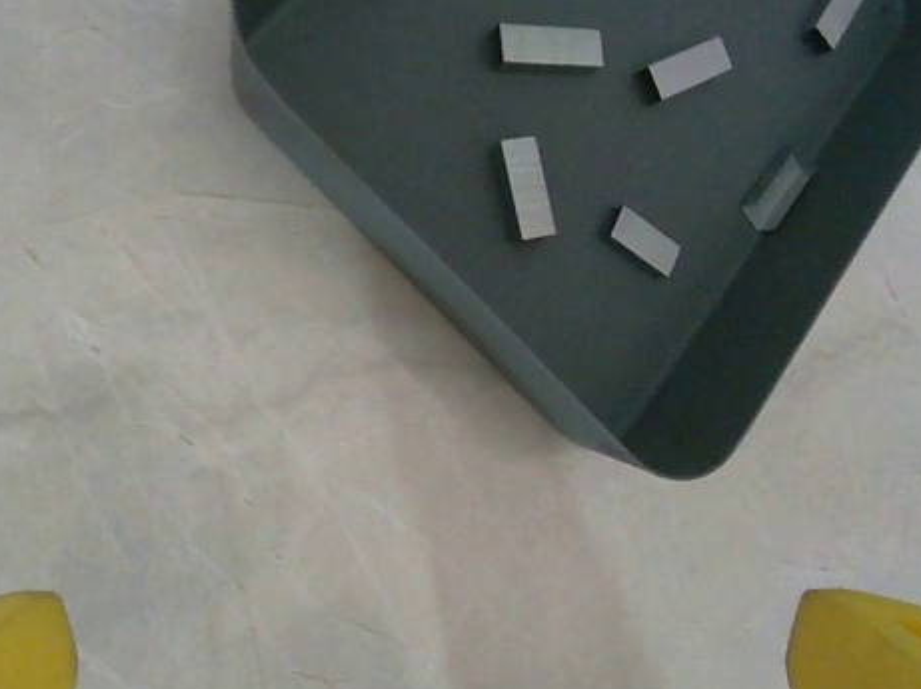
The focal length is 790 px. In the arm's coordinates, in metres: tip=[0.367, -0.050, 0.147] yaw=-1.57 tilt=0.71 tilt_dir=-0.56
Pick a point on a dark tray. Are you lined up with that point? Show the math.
Dark tray: pixel (366, 72)
Where the gripper would land if lowered vertically: (226, 527)
Gap right in the image ≈ 0.035 m
Gap up in the image ≈ 0.129 m
Image right, in the arm's axes = (cos(yaw), sin(yaw)) = (cos(-1.57), sin(-1.57)) = (0.001, -1.000)
Image up, in the arm's axes = (-sin(yaw), cos(yaw)) = (1.000, 0.001)
Move = gap right × image right + gap up × image up = 0.035 × (0.001, -1.000) + 0.129 × (1.000, 0.001) = (0.129, -0.035) m
Goal = tip + move = (0.367, -0.050) + (0.129, -0.035) = (0.496, -0.085) m
Length of the move = √(0.129² + (-0.035)²) = 0.134 m
Lined up (within 0.02 m)? 0.134 ≥ 0.02, so no
